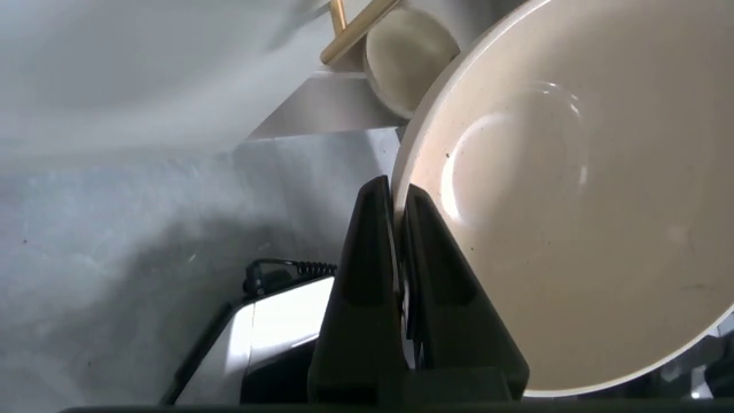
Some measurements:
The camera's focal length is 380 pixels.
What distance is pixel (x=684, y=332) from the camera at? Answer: Roughly 160 mm.
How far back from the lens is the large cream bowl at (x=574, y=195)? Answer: Roughly 187 mm.
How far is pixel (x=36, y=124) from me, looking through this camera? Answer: Roughly 338 mm.
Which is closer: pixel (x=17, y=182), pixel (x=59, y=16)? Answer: Pixel (x=59, y=16).
